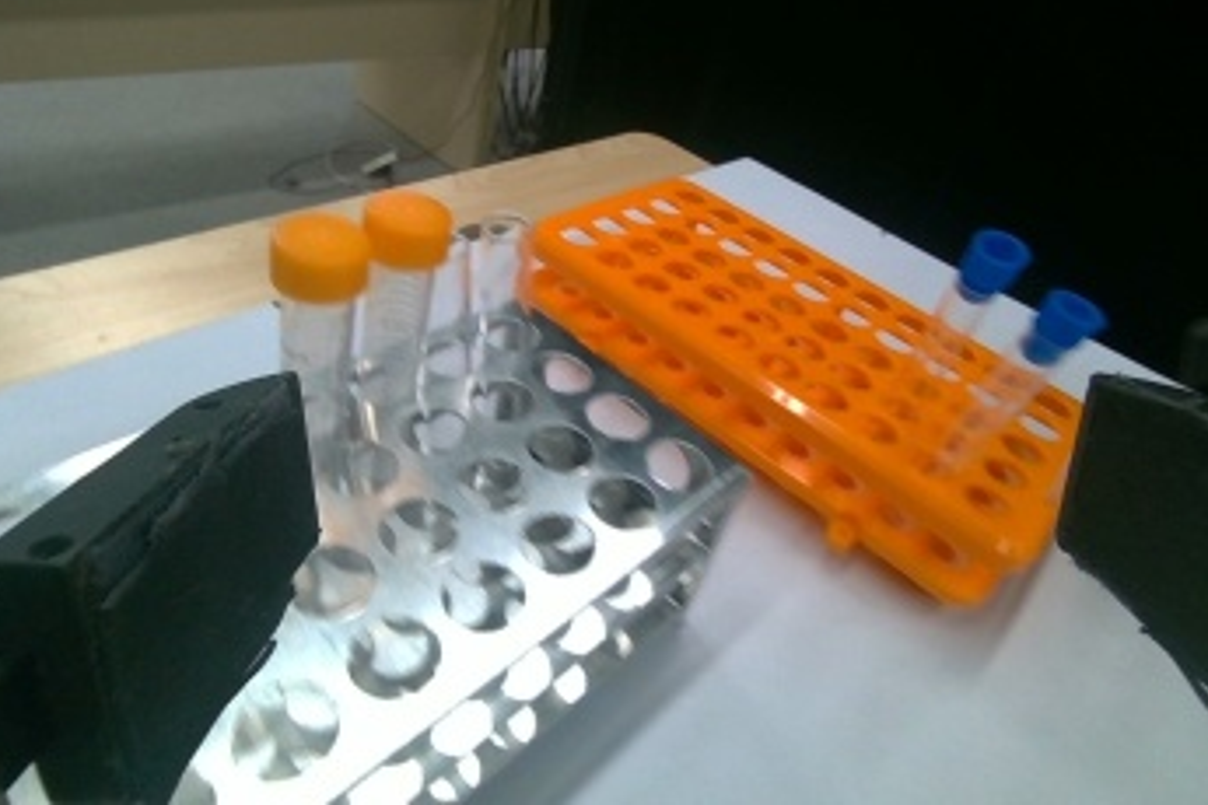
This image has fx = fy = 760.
How wide is the orange cap at 320,243, for grasping purposes? (in meters)
0.019 m.

How far does the orange cap at 320,243 sit from the orange rack at 761,341? (in meters)
0.199 m.

closer one? the orange rack at 761,341 / the orange cap at 320,243
The orange cap.

